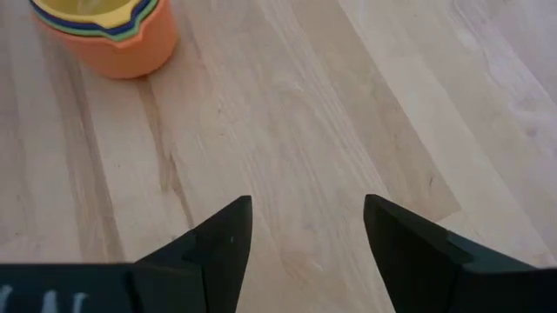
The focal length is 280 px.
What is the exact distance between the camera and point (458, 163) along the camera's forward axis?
8.62 inches

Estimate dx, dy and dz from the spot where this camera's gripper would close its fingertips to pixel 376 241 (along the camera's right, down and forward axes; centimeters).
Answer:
(2.2, 0.9, -1.6)

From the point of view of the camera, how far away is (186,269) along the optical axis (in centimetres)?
5.4

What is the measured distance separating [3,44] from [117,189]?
0.519ft

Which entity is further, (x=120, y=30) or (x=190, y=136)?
(x=190, y=136)

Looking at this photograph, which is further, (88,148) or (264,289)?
(88,148)

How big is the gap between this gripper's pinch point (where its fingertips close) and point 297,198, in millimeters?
92

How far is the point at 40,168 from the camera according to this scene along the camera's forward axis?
19.3 cm

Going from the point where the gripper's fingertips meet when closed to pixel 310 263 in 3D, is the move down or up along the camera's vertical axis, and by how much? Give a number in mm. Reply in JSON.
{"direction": "down", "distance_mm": 52}

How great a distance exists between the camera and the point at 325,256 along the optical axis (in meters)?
0.189

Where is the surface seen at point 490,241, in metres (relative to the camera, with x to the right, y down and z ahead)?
(0.152, 0.060, 0.200)

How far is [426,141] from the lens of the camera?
0.732 ft

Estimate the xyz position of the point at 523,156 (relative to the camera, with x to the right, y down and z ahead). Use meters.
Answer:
(0.198, -0.001, 0.225)

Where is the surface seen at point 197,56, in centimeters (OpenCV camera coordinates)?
(-6.8, -8.5, 23.3)

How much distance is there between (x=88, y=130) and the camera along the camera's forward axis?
204 mm

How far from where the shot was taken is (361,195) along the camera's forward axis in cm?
20.5

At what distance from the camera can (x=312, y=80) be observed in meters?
0.234

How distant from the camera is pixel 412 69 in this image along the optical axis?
0.246m

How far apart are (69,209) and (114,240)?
38mm

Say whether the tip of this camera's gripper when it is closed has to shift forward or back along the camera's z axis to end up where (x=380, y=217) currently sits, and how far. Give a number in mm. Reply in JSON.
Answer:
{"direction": "back", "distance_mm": 20}

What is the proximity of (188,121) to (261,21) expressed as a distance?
0.115 m

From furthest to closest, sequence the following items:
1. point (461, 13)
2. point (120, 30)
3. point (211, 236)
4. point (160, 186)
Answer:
point (461, 13) → point (160, 186) → point (120, 30) → point (211, 236)

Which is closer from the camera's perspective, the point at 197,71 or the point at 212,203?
the point at 212,203

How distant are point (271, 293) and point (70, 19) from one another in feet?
0.679

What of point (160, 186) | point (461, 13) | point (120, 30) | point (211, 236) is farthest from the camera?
point (461, 13)

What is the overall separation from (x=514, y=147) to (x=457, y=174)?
0.198ft
